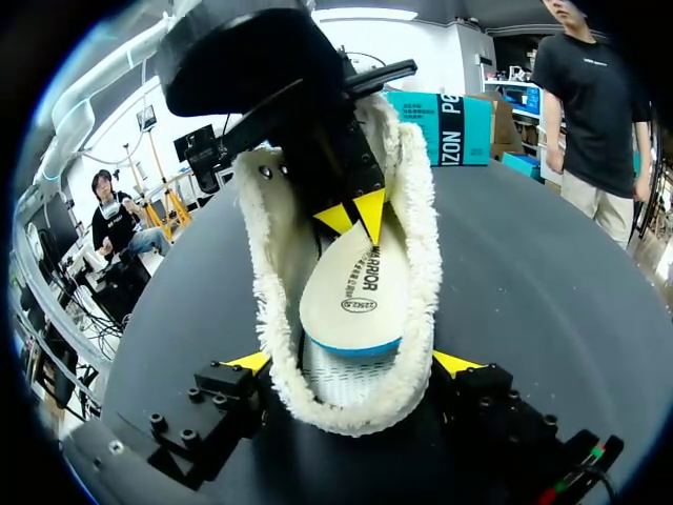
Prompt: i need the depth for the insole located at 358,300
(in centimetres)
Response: 10.4 centimetres

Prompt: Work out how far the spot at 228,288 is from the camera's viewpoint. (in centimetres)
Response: 17.5 centimetres

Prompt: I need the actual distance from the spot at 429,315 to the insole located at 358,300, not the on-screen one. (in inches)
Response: 1.4 inches

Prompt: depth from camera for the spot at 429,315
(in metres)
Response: 0.080 metres

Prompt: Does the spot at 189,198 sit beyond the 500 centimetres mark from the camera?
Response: no

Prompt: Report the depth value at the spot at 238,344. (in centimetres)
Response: 13.1 centimetres

